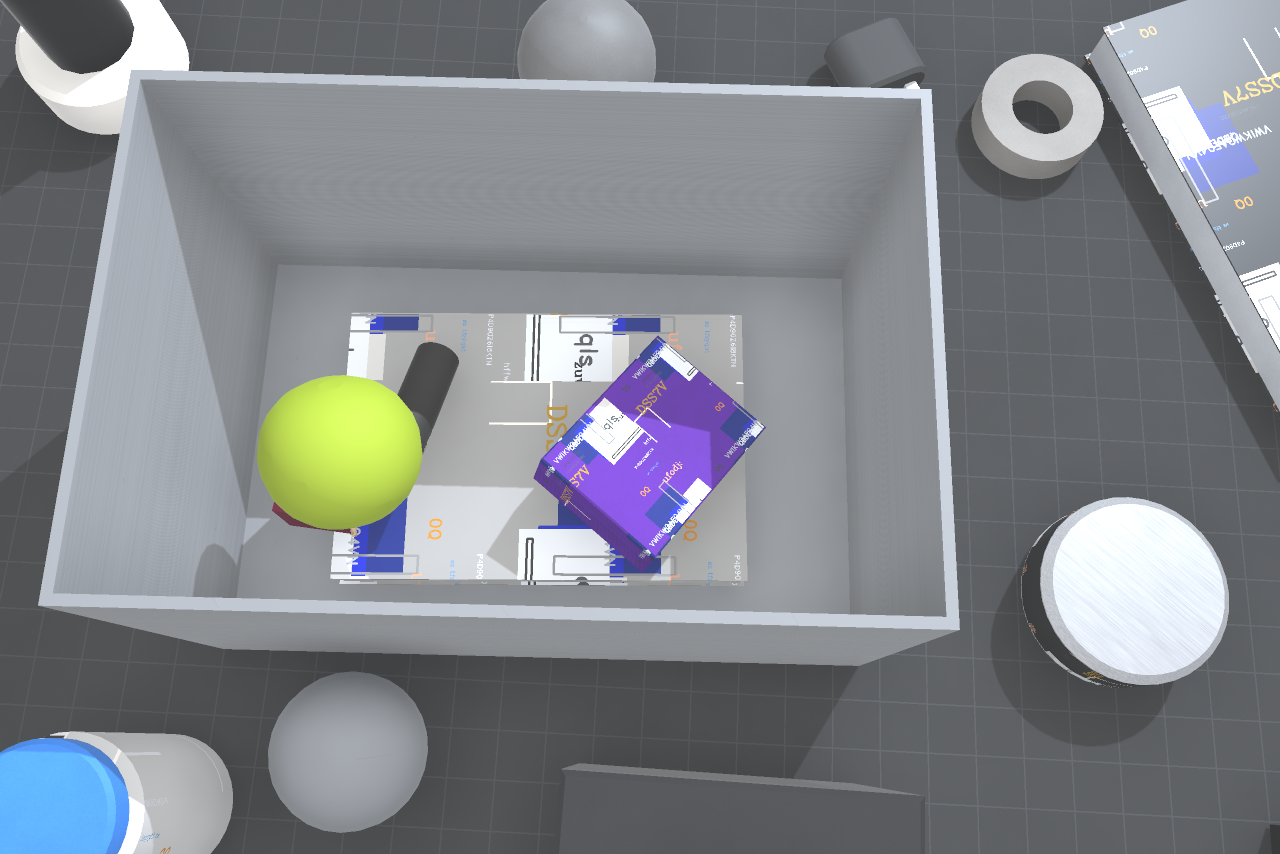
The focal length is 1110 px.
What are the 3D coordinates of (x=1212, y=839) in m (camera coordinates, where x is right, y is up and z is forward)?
(0.259, -0.187, 0.505)

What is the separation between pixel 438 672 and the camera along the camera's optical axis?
0.524m

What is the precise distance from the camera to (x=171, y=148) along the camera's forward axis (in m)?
0.445

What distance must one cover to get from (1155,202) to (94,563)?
0.534 m

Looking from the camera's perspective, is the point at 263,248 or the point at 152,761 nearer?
the point at 152,761

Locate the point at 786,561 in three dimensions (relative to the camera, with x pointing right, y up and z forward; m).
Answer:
(0.070, -0.065, 0.536)

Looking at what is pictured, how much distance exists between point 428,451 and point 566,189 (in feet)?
0.462

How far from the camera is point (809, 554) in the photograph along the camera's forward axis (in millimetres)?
537

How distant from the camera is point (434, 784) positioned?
1.673 feet

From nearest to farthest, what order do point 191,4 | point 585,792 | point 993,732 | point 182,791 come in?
point 585,792 < point 182,791 < point 993,732 < point 191,4

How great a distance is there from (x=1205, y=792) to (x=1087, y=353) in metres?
0.215

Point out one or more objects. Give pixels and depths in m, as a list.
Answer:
- can (1125,594): 0.500 m

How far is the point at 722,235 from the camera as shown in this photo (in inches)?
20.91

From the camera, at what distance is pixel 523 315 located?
21.68 inches

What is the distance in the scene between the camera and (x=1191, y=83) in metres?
0.583

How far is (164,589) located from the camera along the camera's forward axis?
45.0cm

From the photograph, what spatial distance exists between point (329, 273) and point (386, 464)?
0.596 feet

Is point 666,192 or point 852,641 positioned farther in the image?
point 666,192
